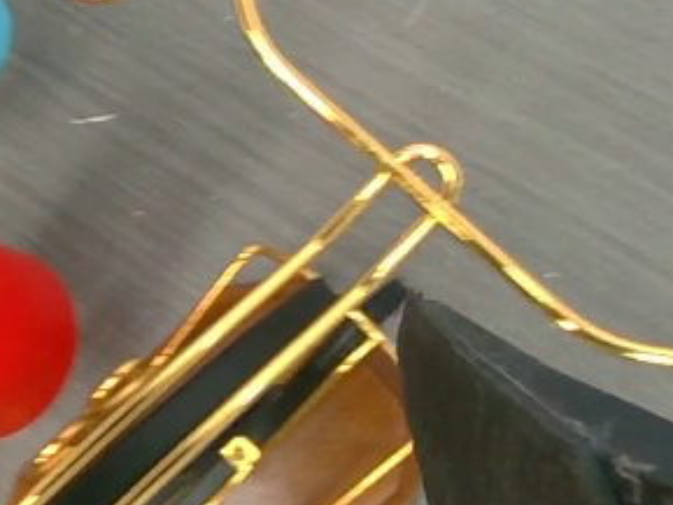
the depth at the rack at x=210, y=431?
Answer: It's roughly 19.9 cm from the lens.
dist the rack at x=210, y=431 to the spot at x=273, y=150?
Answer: approx 31.2 cm
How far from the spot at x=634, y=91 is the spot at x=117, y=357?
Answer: Looks like 30.3 cm.
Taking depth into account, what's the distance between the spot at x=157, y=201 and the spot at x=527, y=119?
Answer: About 20.0 cm, straight-line.
